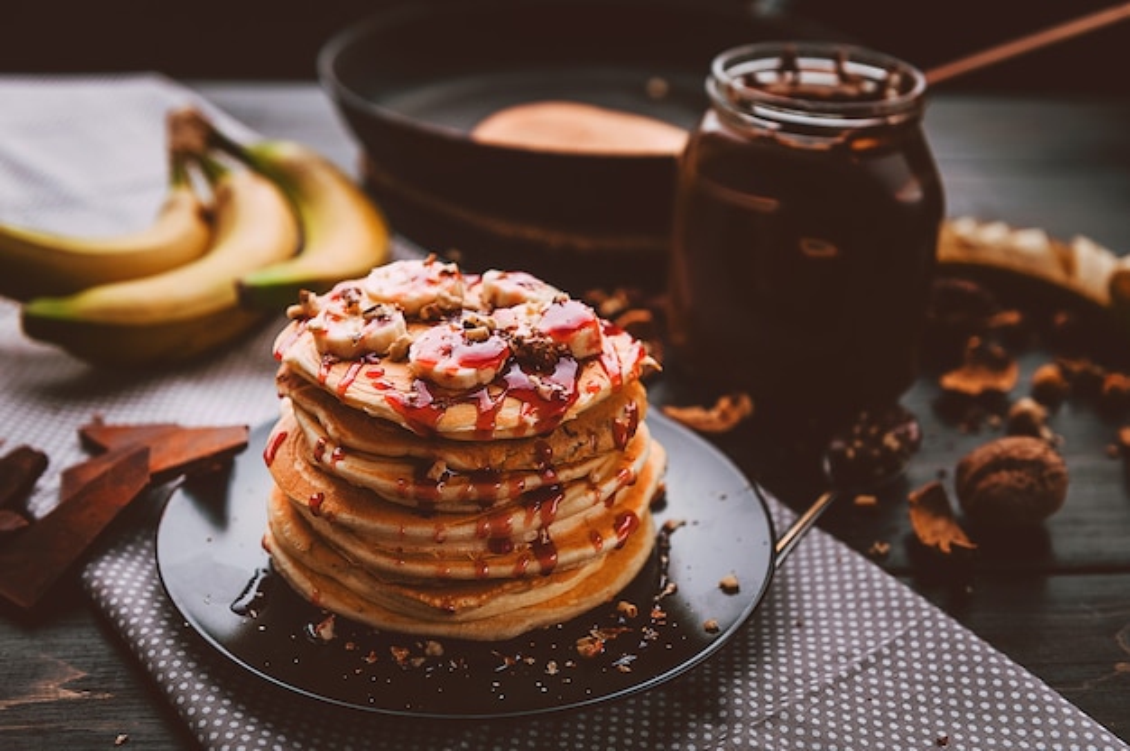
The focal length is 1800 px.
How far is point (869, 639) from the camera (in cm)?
58.5
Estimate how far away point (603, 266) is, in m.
0.799
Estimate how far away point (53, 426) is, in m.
0.684
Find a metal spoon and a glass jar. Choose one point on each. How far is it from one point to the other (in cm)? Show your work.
Metal spoon: at (881, 457), depth ≈ 66.1 cm
Glass jar: at (805, 228), depth ≈ 66.1 cm
Difference across the image ≈ 8.9 cm
Depth difference = 66.1 − 66.1 = 0.0 cm
Straight-line distance = √(difference across the image² + depth difference²) = √(8.9² + 0.0²) = 8.9 cm
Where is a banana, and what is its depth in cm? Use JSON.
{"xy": [181, 289], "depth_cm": 72.8}
